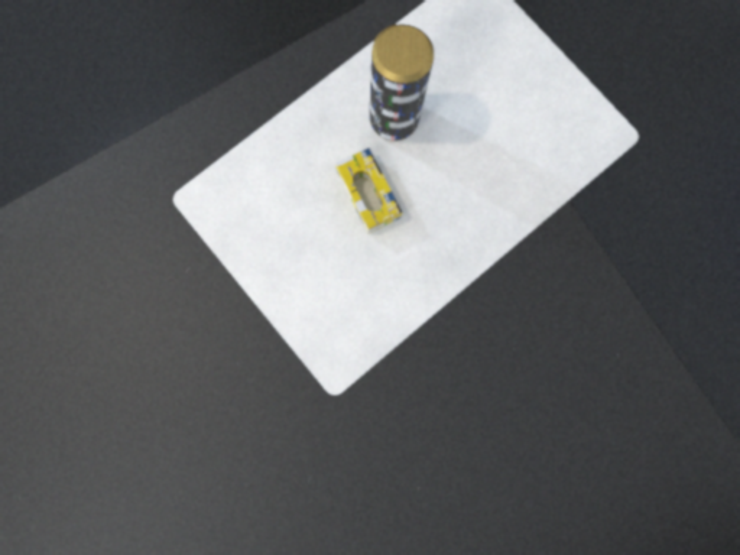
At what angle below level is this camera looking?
~81 deg
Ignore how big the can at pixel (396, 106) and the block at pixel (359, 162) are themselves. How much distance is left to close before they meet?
~2 centimetres
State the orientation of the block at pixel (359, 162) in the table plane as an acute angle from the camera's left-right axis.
~64 deg
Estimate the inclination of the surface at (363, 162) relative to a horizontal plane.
~1 deg
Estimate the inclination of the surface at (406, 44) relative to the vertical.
~90 deg
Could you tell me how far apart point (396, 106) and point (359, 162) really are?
~8 centimetres
